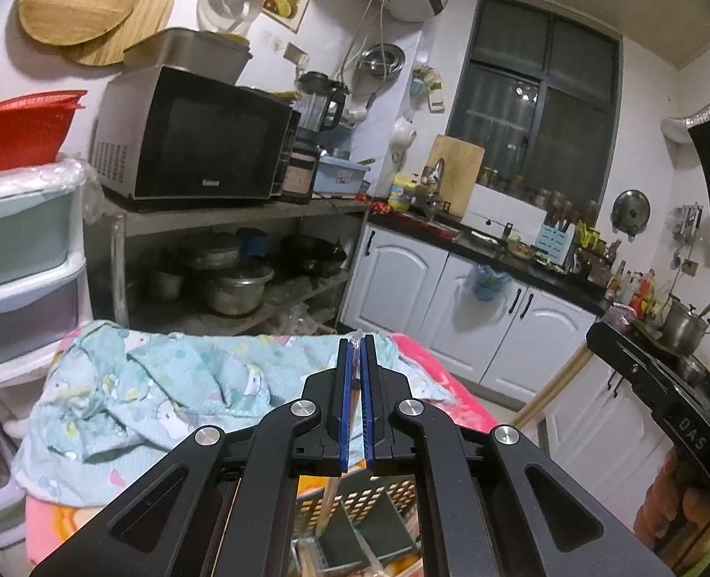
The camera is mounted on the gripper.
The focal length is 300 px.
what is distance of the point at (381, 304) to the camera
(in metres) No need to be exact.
1.56

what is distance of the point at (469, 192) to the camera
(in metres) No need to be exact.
1.72

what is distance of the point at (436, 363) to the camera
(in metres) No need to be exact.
0.70

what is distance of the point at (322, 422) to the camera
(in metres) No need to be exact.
0.08

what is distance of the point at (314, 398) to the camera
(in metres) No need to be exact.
0.09

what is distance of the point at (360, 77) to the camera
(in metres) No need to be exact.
1.45

